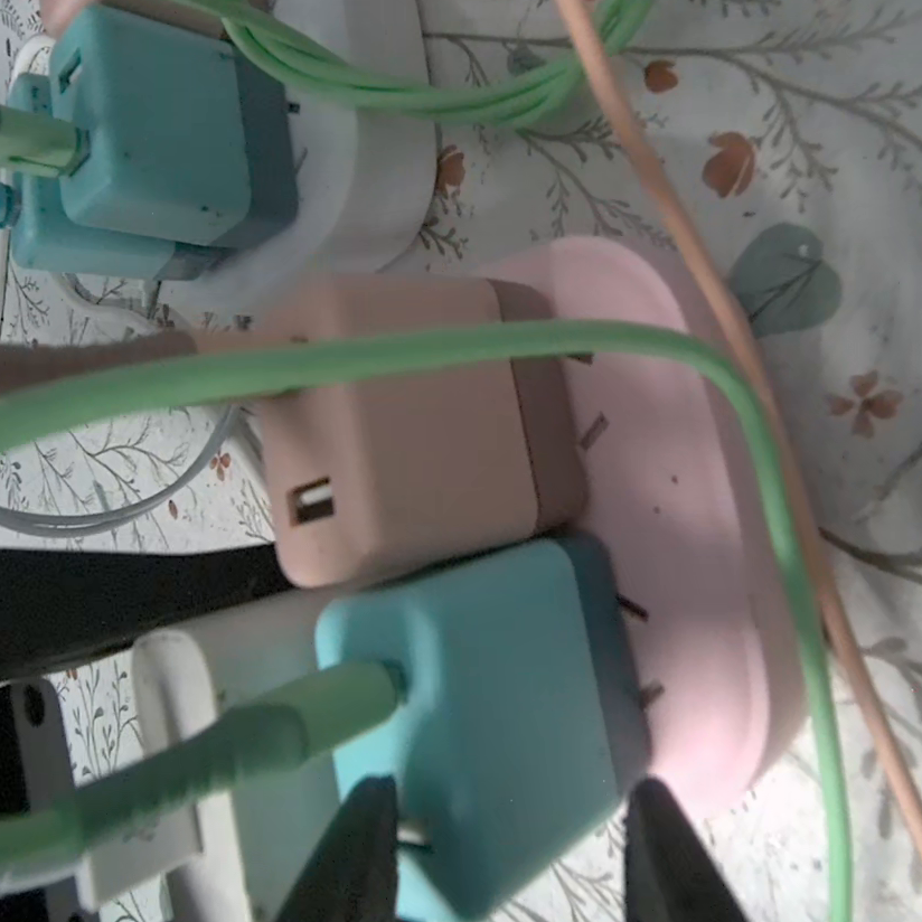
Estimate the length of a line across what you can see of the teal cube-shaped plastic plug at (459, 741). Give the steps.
True span ≈ 4.6 cm
Opposite edges: (337, 770), (640, 699)
Span in pixels = √((640 - 337)² + (770 - 699)²) = 311 px
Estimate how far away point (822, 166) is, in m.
0.135
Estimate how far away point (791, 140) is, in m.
0.139
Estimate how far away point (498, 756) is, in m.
0.098
